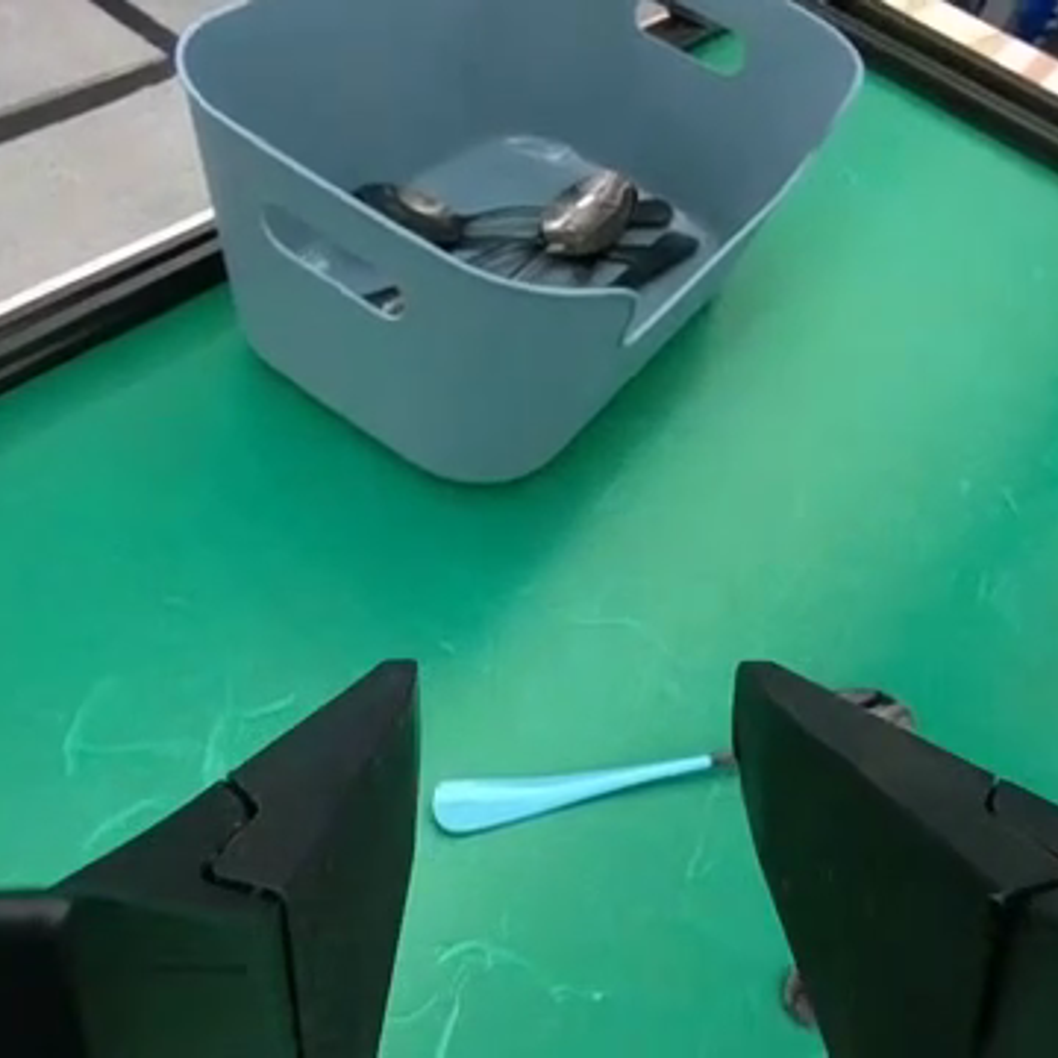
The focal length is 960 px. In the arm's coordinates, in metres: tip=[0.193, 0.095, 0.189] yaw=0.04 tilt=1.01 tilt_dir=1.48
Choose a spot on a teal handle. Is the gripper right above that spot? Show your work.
Teal handle: pixel (471, 803)
Spot straight below the gripper: (394, 1025)
Error right in the image ≈ 0.020 m
Error up in the image ≈ 0.063 m
Image right, in the arm's axes = (cos(yaw), sin(yaw)) = (cos(0.04), sin(0.04)) = (0.999, 0.040)
Image up, in the arm's axes = (-sin(yaw), cos(yaw)) = (-0.040, 0.999)
Move = error right × image right + error up × image up = 0.020 × (0.999, 0.040) + 0.063 × (-0.040, 0.999) = (0.017, 0.064) m
Goal = tip + move = (0.193, 0.095) + (0.017, 0.064) = (0.210, 0.159) m
Distance to move = √(0.017² + 0.064²) = 0.066 m
Lined up (within 0.02 m)? 0.066 ≥ 0.02, so no
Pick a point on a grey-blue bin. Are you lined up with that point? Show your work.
Grey-blue bin: pixel (454, 98)
Spot straight below the gripper: (394, 1025)
Error right in the image ≈ -0.001 m
Error up in the image ≈ 0.405 m
Image right, in the arm's axes = (cos(yaw), sin(yaw)) = (cos(0.04), sin(0.04)) = (0.999, 0.040)
Image up, in the arm's axes = (-sin(yaw), cos(yaw)) = (-0.040, 0.999)
Move = error right × image right + error up × image up = -0.001 × (0.999, 0.040) + 0.405 × (-0.040, 0.999) = (-0.017, 0.405) m
Goal = tip + move = (0.193, 0.095) + (-0.017, 0.405) = (0.176, 0.500) m
Distance to move = √((-0.017)² + 0.405²) = 0.405 m
Lined up (within 0.02 m)? 0.405 ≥ 0.02, so no
